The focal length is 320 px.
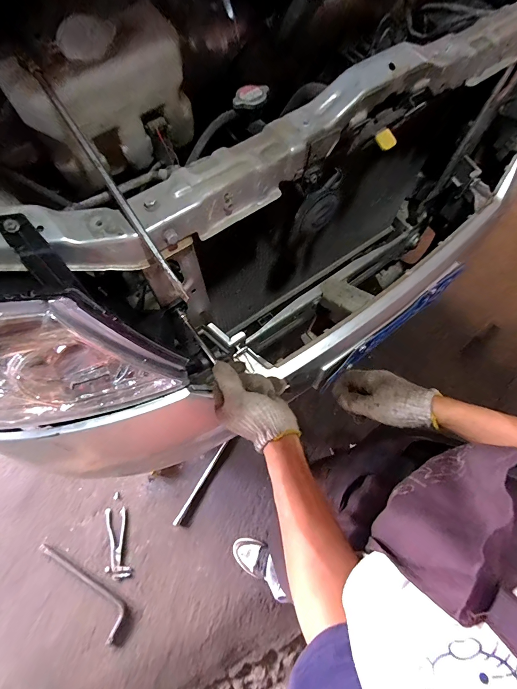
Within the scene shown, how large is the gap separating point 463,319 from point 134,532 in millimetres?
1910

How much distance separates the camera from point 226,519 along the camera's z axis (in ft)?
4.248

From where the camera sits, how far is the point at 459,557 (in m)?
0.223

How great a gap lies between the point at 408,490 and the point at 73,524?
56.34 inches

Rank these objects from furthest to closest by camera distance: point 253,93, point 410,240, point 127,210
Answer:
point 410,240 > point 253,93 > point 127,210

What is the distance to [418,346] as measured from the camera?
69.21 inches

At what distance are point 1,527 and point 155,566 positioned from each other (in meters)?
0.661

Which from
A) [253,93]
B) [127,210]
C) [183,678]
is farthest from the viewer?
[183,678]

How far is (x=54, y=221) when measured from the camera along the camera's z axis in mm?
337

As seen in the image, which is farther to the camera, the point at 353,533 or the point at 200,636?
the point at 200,636

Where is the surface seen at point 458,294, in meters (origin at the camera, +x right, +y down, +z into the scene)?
(1.114, -0.278, 1.807)

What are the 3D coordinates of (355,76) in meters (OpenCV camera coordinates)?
(0.128, -0.353, 0.428)

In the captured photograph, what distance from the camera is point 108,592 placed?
3.937ft

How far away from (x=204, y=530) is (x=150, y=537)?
0.210 m

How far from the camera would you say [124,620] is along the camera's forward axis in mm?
1178

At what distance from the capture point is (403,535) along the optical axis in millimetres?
274

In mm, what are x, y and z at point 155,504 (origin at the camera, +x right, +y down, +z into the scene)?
(-418, 653, 1319)

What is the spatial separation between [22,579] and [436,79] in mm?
1895

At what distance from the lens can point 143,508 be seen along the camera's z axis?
1324mm

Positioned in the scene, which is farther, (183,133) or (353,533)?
(183,133)

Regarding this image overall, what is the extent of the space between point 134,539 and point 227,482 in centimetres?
41.5

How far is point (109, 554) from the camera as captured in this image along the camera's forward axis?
1265mm

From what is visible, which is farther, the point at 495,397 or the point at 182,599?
the point at 495,397
